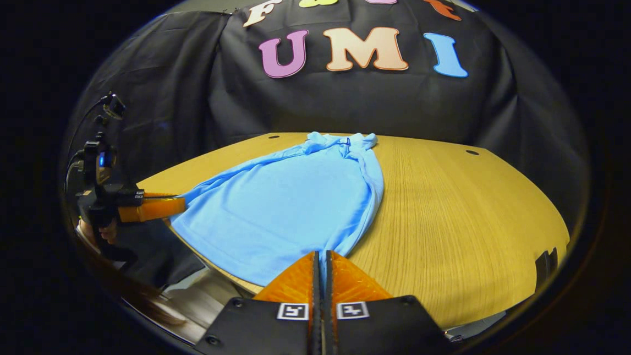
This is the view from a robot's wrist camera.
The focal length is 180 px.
- Which is further off, point (x=367, y=297) or point (x=275, y=244)?
- Of point (x=367, y=297) and point (x=275, y=244), the more remote from the camera is point (x=275, y=244).
- distance from camera to point (x=278, y=139)?
- The estimated depth of point (x=278, y=139) from the camera is 69.4 centimeters.
- Find which of point (x=256, y=212) and point (x=301, y=89) lies farther from the camera.
- Of point (x=256, y=212) and point (x=301, y=89), the one farther from the camera is point (x=301, y=89).
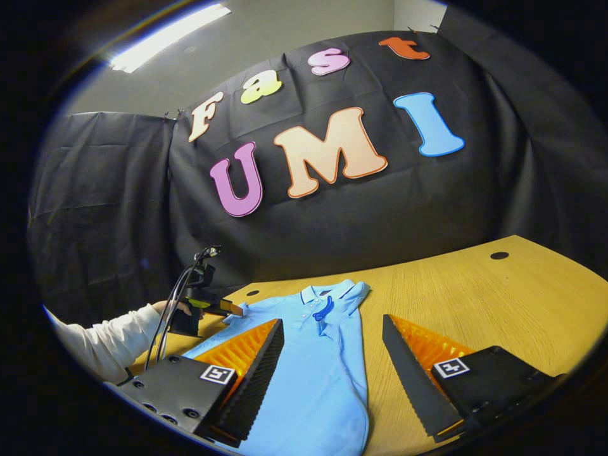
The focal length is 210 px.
- Which is further off, point (x=268, y=238) or point (x=351, y=217)?
- Of point (x=268, y=238) and point (x=351, y=217), the more remote from the camera is point (x=268, y=238).
- distance from camera to point (x=464, y=362)?
- The estimated depth of point (x=464, y=362) from the camera is 4.9 centimeters.
- Find which of point (x=444, y=199) and point (x=308, y=114) lies farther from the camera.
- Of point (x=444, y=199) and point (x=308, y=114), the one farther from the camera is point (x=308, y=114).
